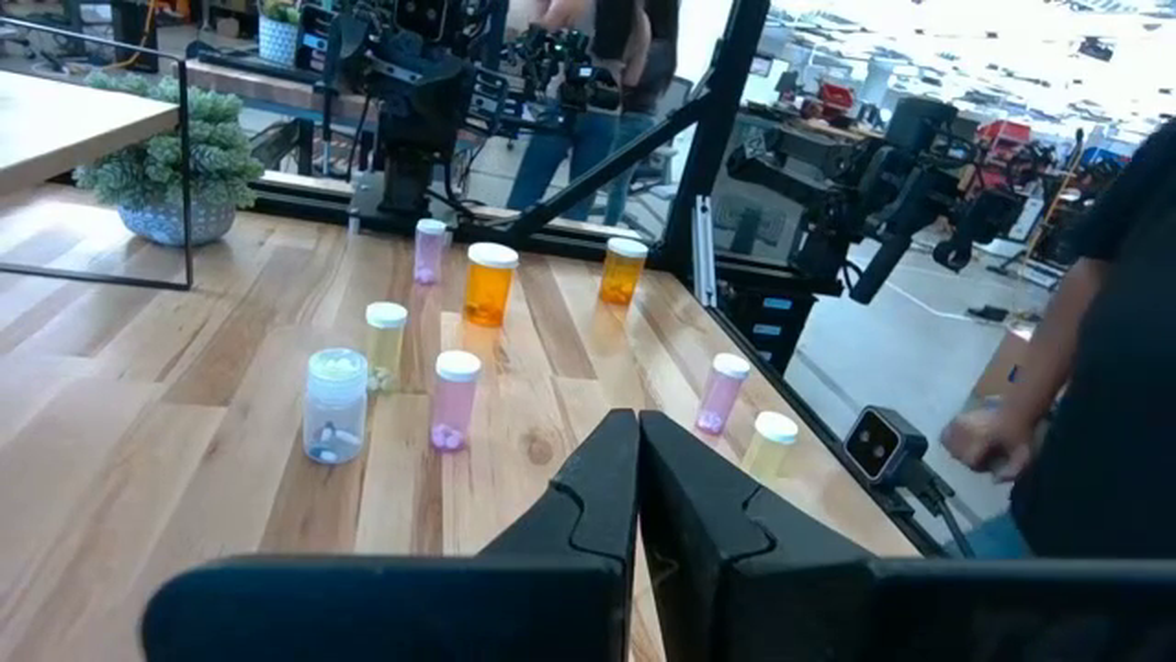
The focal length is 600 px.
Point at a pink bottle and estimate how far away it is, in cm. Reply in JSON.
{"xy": [728, 366], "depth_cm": 46.7}
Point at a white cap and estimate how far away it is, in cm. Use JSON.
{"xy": [460, 366], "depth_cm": 37.0}
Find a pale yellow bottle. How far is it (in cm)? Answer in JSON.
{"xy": [774, 440], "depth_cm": 39.3}
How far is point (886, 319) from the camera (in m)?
3.243
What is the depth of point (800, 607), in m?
0.044
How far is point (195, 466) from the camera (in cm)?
33.2
